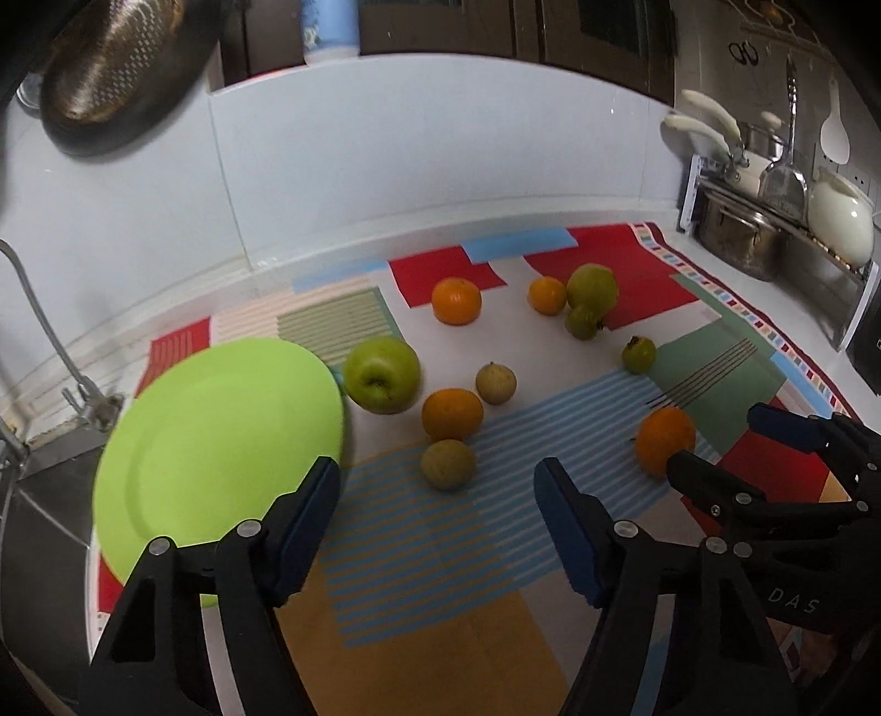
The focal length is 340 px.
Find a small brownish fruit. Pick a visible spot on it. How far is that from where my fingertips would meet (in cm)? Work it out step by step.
Where the fingertips would meet: pixel (436, 462), depth ≈ 13.1 cm
Small brownish fruit: pixel (448, 465), depth ≈ 16.7 cm
Ahead = object depth − fingertip depth = 16.7 − 13.1 = 3.6 cm
Right of the fingertips ≈ 0.6 cm
Down from the fingertips ≈ 1.1 cm
Straight-line distance = √(ahead² + right² + down²) = √(3.6² + 0.6² + 1.1²) = 3.8 cm
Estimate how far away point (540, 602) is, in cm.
12.8
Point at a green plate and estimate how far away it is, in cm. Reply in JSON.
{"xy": [219, 440], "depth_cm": 20.1}
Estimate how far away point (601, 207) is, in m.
0.42
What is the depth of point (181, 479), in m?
0.18
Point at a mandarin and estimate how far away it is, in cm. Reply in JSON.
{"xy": [452, 413], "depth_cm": 18.7}
